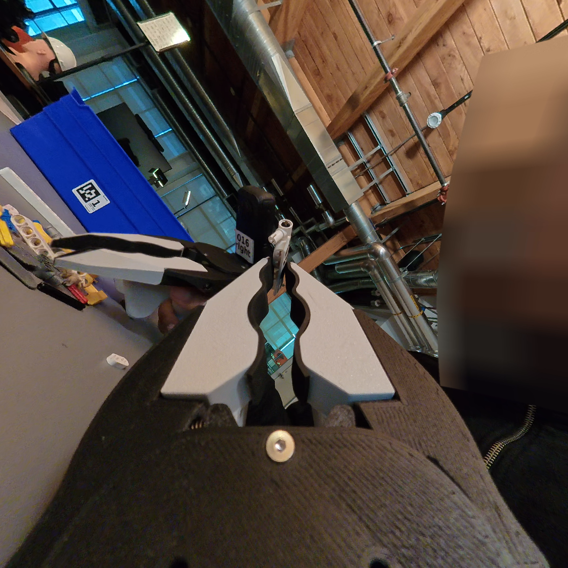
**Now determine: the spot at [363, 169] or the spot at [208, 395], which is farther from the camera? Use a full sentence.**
Of the spot at [363, 169] and the spot at [208, 395], the one with the larger depth is the spot at [363, 169].

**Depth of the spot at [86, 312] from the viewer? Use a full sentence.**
The distance between the lens and the spot at [86, 312] is 17.2 cm.

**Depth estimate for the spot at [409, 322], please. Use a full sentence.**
The spot at [409, 322] lies at roughly 299.4 cm from the camera.

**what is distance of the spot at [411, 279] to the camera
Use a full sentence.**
The z-distance from the camera to the spot at [411, 279] is 276.5 cm.

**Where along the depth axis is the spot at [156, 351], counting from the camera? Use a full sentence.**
The spot at [156, 351] sits 7.6 cm from the camera.

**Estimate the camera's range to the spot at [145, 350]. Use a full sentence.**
The distance from the camera to the spot at [145, 350] is 22.0 cm.

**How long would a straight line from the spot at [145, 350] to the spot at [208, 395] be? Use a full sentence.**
Between the spot at [145, 350] and the spot at [208, 395], the distance is 19.2 cm.

